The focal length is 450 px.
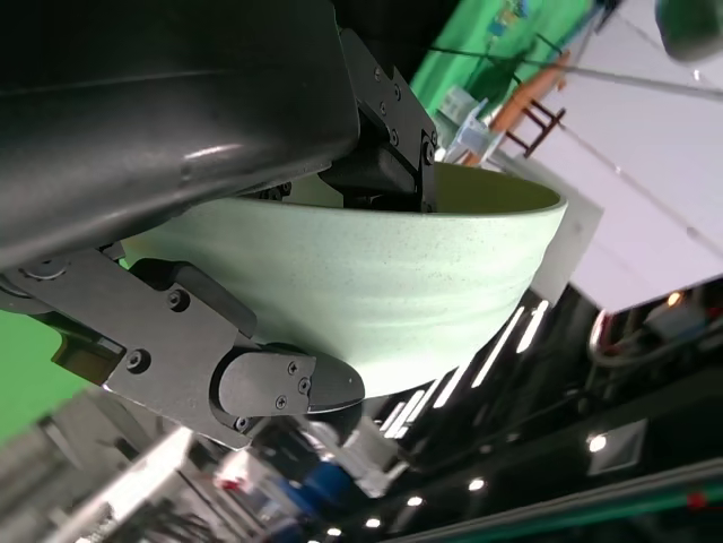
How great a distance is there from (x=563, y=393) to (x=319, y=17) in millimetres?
5010

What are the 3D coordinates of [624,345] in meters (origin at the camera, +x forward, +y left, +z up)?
(4.147, -2.409, -0.690)

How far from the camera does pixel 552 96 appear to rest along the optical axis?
1722 millimetres

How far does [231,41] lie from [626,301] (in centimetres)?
243.4

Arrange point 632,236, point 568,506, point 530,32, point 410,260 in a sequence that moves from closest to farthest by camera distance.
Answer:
point 410,260 < point 530,32 < point 632,236 < point 568,506

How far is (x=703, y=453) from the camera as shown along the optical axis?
2.96 meters

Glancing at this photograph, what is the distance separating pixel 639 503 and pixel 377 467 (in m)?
1.99

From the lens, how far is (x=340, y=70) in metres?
0.09

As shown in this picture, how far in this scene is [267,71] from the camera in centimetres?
7.0

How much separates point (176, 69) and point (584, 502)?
4.01 meters

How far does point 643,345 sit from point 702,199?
9.272 ft

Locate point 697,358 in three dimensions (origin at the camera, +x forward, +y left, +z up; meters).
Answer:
(3.430, -2.575, -0.670)

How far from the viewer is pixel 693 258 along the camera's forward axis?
1744 millimetres

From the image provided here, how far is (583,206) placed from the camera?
4.399 feet

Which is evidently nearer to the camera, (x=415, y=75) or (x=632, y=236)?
(x=415, y=75)

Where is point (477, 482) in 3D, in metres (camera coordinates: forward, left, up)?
(4.611, -1.138, -2.193)

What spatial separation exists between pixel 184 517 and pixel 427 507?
269.1 cm

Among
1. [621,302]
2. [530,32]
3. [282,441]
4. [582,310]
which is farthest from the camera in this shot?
[582,310]

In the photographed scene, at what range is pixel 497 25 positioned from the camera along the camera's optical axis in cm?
74.3

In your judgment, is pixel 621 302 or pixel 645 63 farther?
pixel 621 302

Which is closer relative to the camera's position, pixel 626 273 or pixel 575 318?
pixel 626 273

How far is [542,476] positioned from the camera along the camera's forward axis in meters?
4.03

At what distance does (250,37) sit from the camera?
0.223ft
